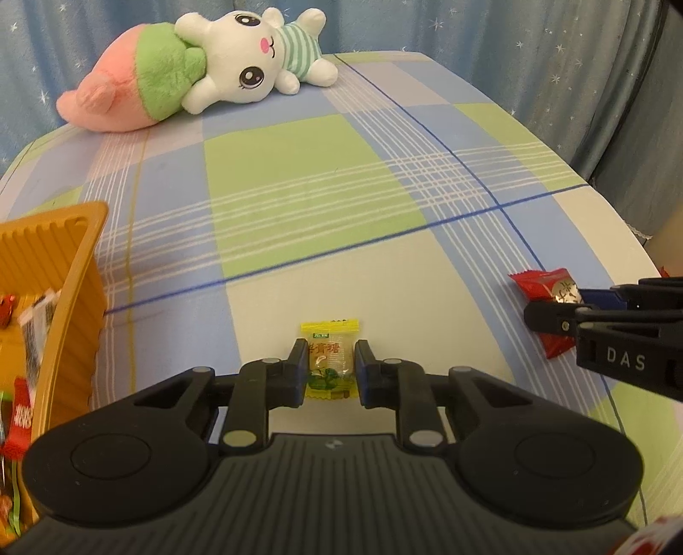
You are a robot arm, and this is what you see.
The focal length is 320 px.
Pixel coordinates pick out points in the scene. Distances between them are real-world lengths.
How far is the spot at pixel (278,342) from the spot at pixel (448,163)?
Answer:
Looks like 21.5 cm.
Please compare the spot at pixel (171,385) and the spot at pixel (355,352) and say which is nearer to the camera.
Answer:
I'd say the spot at pixel (171,385).
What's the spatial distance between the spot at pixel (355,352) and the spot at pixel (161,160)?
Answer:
It comes to 26.8 cm.
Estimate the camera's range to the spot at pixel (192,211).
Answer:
Estimated at 23.1 cm.
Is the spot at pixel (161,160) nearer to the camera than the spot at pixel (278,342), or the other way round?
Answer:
Pretty sure it's the spot at pixel (278,342).
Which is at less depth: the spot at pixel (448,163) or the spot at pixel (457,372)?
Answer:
The spot at pixel (457,372) is closest.
